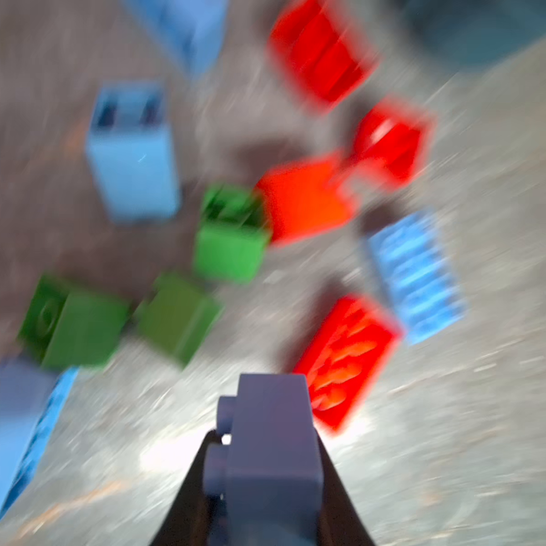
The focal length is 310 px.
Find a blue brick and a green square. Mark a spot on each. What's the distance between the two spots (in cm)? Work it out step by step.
Blue brick: at (131, 154), depth: about 12.8 cm
Green square: at (73, 325), depth: about 13.0 cm
Gap in the image plane: about 7.1 cm
Depth gap = 13.0 - 12.8 = 0.2 cm
Distance = sqrt(gap in the image plane^2 + depth gap^2) = sqrt(7.1^2 + 0.2^2) = 7.1 cm
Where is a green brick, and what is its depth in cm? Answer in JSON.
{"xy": [176, 317], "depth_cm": 14.0}
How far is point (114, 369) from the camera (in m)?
0.16
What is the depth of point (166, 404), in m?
0.17
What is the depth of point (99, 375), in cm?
15.9
